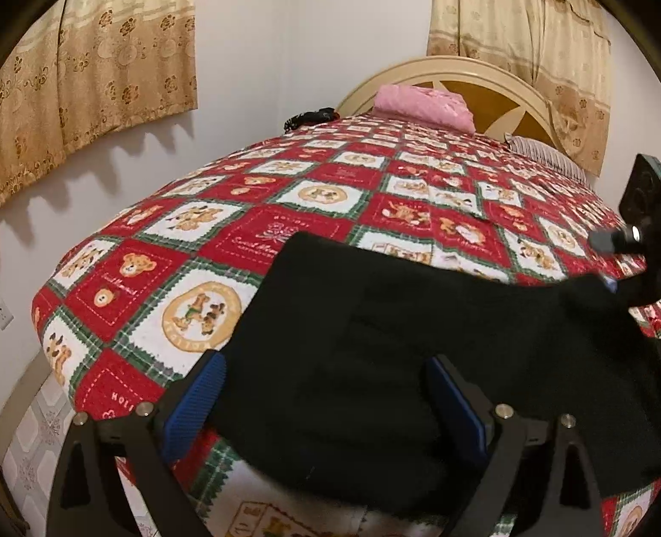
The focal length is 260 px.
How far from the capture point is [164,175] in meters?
1.038

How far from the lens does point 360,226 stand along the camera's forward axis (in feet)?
0.755

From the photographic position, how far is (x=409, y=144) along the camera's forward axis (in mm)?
631

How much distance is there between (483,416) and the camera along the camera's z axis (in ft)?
0.200

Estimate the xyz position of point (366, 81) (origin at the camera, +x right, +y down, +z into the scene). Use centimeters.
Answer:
(25.0, -128.8, 145.1)

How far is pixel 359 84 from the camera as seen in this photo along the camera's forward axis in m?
1.487

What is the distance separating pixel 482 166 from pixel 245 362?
65.1 centimetres

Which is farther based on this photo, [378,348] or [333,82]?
[333,82]

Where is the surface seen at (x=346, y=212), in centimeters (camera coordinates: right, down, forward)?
(1.5, -5.4, 24.9)

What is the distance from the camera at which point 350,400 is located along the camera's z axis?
94 mm

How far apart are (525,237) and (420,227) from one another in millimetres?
149

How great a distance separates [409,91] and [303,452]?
157.1 cm

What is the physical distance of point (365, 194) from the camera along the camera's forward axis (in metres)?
0.294

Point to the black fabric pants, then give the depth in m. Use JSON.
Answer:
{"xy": [419, 334], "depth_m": 0.115}

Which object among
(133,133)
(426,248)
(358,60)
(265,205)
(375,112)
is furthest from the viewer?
(358,60)

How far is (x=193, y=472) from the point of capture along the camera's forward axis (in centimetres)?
7.3

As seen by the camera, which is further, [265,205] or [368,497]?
[265,205]

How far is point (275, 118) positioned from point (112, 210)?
140.3 centimetres
